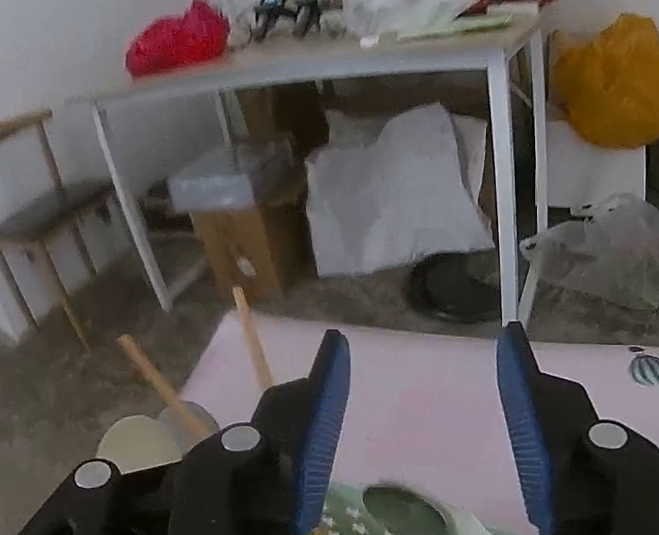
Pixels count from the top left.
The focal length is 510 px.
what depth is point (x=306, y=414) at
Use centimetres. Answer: ~9.0 centimetres
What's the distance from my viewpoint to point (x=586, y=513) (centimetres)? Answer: ~6.1 centimetres
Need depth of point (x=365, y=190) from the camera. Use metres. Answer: ~1.462 metres
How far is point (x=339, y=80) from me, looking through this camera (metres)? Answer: ~1.982 metres
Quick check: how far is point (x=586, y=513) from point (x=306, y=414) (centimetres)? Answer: ~5.1 centimetres
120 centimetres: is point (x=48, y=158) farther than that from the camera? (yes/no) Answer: yes
